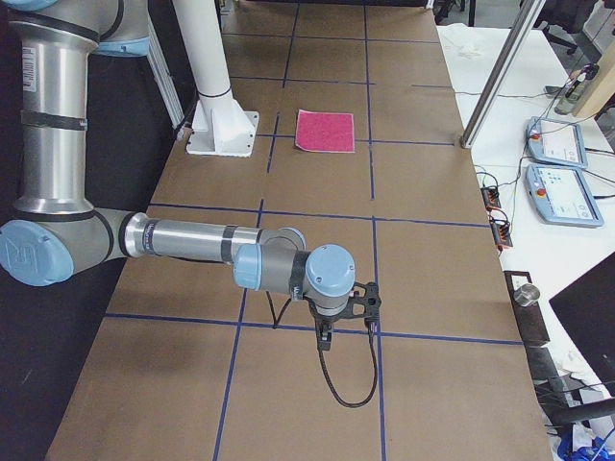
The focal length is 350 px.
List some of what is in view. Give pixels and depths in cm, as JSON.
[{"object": "small metal cup", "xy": [525, 295], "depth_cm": 108.1}, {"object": "black monitor", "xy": [584, 311], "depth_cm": 89.4}, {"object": "black metal plate", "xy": [530, 322], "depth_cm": 106.3}, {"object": "white pedestal column", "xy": [201, 33], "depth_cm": 108.4}, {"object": "aluminium frame post", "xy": [526, 16], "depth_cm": 102.3}]
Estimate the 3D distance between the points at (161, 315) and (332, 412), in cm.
54.7
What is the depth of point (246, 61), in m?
1.791
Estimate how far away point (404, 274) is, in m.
1.118
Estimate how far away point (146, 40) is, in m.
0.683
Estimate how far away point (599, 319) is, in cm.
85.2
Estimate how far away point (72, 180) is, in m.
0.592
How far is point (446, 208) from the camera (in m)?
1.265
